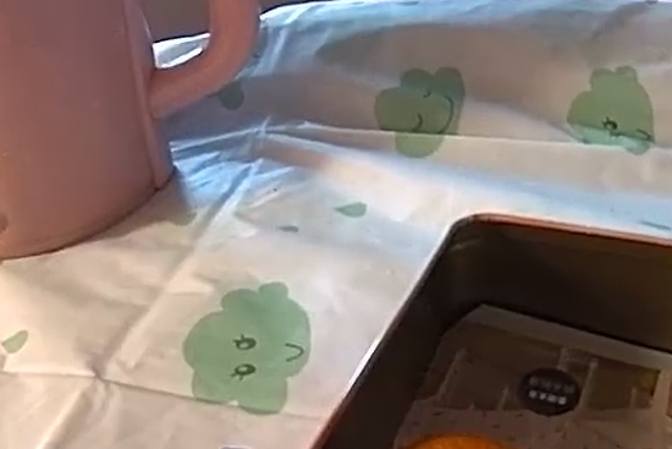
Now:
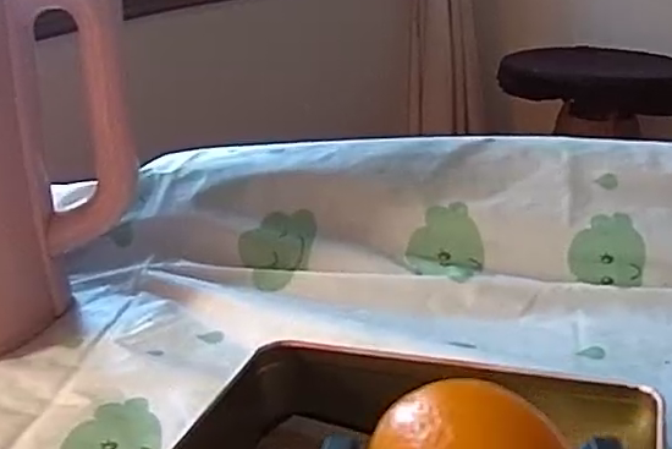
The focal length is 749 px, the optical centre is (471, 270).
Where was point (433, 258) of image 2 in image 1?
[599, 127]
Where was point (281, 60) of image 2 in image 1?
out of view
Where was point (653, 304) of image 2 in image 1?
out of view
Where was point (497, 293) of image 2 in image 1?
out of view
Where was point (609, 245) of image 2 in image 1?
out of view
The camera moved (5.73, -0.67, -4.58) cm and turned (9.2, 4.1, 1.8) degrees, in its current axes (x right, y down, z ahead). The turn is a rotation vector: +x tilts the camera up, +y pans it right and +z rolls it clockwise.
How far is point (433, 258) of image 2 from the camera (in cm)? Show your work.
In image 1: (599, 127)
Lens distortion: small
Corrected for the turn = (599, 127) rotated by (-9.2, -4.1, -1.8) degrees = (540, 247)
Shift in x = 540 - 433 = 107 px
Pixels from centre = 540 - 471 = 69 px
Depth = (focal length * move right - pixels from centre * move ahead) / shift = (749 * 5.73 - 69 * (-4.58)) / 107 = (4291.77 - (-316.02)) / 107 = 4607.79 / 107 = 43.1 cm
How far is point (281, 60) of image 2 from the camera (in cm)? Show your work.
In image 1: out of view, so can't triangulate
Depth by eye ~ 176.1 cm
